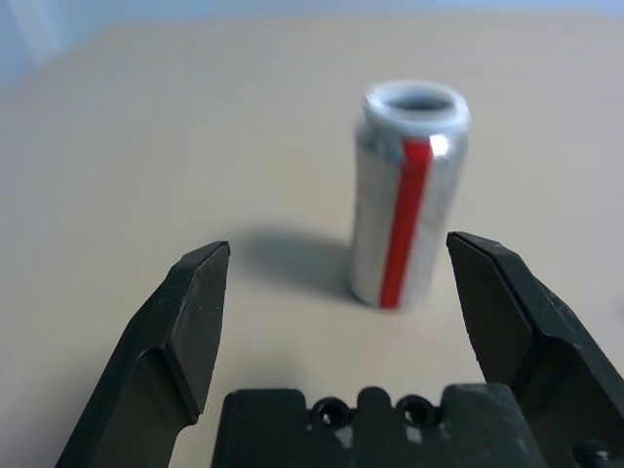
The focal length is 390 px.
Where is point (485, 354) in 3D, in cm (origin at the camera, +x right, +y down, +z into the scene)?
(4.5, 3.1, 9.9)

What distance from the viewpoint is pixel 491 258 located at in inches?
3.97

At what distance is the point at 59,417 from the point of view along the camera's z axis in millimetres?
166

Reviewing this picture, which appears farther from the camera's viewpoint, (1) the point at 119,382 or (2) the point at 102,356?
(2) the point at 102,356

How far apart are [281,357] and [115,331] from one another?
0.090m

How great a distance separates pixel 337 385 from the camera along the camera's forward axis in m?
0.181

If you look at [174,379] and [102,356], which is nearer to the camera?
[174,379]

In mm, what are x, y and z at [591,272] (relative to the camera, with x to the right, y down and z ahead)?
(174, 23, 239)

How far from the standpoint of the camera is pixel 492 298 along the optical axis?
0.097 metres

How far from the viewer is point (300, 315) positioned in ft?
0.702

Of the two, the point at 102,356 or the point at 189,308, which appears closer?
the point at 189,308

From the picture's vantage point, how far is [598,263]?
0.244 metres

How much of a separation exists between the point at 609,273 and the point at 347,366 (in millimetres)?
180

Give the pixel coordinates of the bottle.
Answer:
(406,194)

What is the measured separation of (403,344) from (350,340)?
1.08 inches

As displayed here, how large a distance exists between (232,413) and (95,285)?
0.202 metres

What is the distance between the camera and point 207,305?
104 millimetres

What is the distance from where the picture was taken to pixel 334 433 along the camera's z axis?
0.059 m
